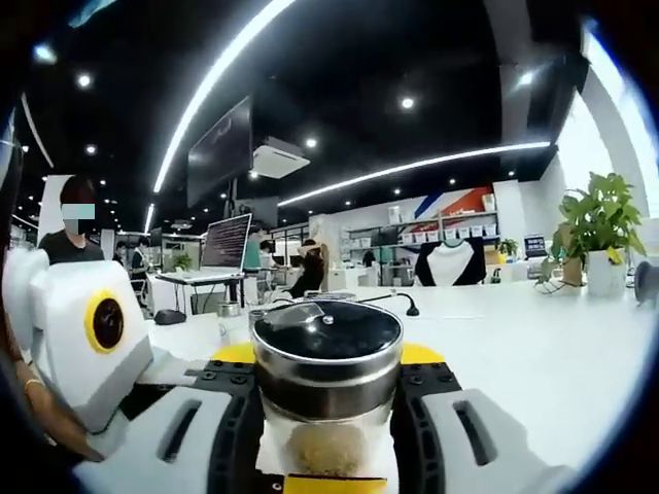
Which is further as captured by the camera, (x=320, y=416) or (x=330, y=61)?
(x=330, y=61)

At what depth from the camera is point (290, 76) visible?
1937mm

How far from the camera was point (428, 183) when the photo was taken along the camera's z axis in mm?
4902

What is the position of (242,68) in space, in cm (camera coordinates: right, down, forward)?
(-94.8, -199.5, 168.3)

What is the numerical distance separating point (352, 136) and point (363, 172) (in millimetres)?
1337

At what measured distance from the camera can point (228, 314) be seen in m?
0.34

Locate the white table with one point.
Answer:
[535,340]

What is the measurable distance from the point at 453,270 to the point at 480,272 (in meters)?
0.17

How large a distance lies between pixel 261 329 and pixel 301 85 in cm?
286.1

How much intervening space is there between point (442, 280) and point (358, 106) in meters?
2.54

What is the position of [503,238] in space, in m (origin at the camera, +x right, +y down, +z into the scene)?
(3.685, -0.179, 3.480)

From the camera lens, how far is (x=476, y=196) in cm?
407.6

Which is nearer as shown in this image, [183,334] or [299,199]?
[183,334]

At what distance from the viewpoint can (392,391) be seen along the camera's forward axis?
73 millimetres

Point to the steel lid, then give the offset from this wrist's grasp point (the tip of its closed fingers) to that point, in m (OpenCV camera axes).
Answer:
(327, 345), offset (-0.011, -0.021, -0.057)

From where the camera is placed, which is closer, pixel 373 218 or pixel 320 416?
pixel 320 416

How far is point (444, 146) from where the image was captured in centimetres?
327.4

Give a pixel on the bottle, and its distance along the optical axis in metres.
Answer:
[327, 396], 0.061 metres

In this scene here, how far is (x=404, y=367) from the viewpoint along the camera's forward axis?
79 mm

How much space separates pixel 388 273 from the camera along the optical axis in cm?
503.0
